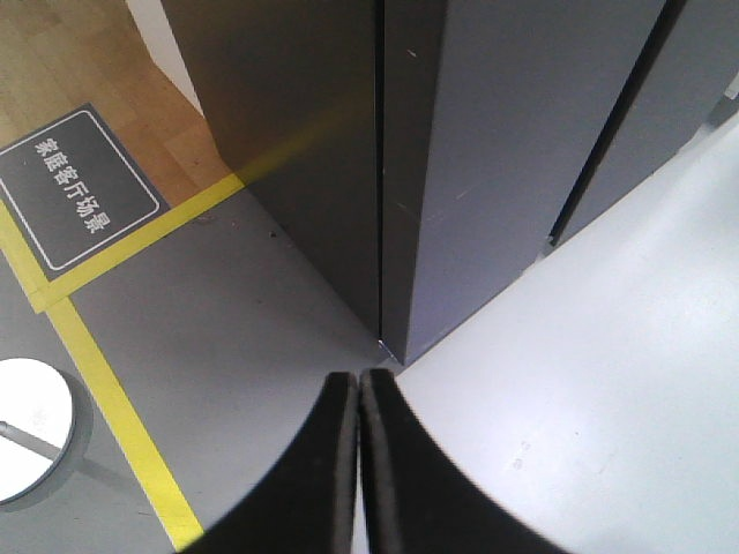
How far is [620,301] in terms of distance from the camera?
1.181 meters

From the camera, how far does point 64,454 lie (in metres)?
1.113

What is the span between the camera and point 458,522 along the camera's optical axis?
0.062 metres

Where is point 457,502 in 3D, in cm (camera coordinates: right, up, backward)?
(1.2, -2.9, -6.7)

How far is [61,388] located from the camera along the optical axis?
114.5 centimetres

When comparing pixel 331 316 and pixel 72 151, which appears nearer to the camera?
pixel 331 316

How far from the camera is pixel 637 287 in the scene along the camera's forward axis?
119.4 cm

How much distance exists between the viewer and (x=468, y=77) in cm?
49.1

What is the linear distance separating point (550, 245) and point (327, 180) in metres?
0.646

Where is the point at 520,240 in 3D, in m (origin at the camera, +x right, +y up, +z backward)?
(0.289, 0.020, -0.990)

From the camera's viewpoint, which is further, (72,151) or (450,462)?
(72,151)

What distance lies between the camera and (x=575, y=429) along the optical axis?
1.063m

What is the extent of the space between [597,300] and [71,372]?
1.101m

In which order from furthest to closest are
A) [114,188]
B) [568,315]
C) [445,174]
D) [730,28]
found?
1. [114,188]
2. [568,315]
3. [730,28]
4. [445,174]

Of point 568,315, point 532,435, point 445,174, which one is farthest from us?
point 568,315

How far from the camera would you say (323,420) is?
89 mm

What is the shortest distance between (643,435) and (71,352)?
1.144 m

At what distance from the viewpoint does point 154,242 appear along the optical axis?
132.7cm

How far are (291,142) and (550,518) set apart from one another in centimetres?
76.9

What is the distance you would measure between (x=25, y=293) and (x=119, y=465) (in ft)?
1.531

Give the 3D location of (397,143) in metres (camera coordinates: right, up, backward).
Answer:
(0.045, 0.110, -0.578)

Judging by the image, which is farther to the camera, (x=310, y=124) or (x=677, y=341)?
(x=677, y=341)

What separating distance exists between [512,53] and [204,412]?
0.909 m
